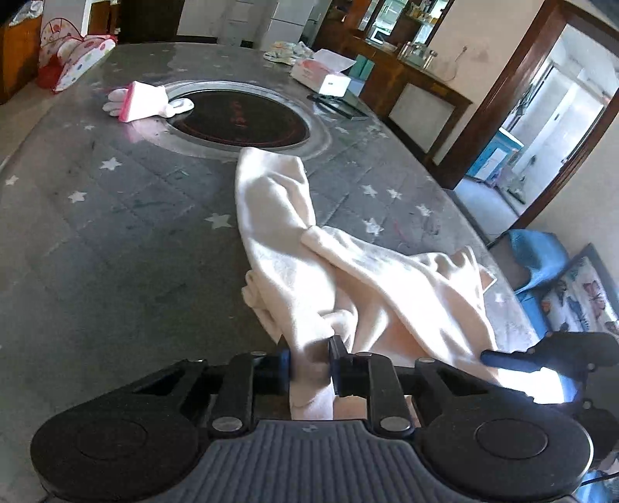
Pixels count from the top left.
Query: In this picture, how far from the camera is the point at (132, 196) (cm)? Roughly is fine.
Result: I'd estimate 23 cm.
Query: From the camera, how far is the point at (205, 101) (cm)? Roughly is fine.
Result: I'd estimate 39 cm.
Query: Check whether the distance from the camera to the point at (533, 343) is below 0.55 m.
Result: Yes
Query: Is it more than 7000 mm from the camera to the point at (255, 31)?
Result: No
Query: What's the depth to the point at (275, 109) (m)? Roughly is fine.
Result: 0.44 m, roughly.
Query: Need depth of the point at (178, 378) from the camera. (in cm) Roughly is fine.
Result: 8 cm, roughly.
